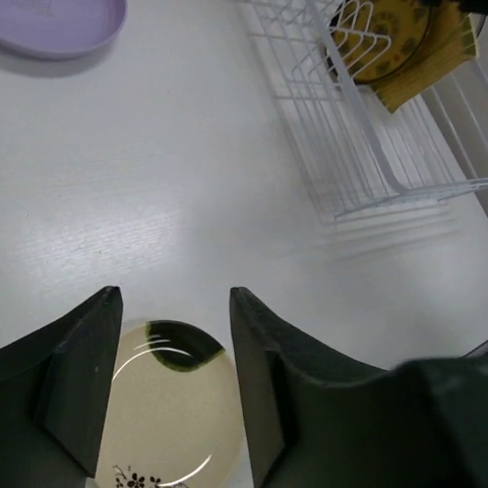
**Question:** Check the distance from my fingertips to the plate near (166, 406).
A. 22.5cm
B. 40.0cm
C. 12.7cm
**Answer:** A

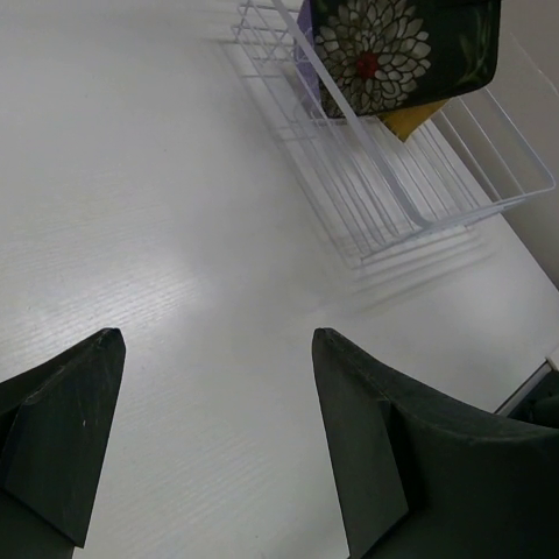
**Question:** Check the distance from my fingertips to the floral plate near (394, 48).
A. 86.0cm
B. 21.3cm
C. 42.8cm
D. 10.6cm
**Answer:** C

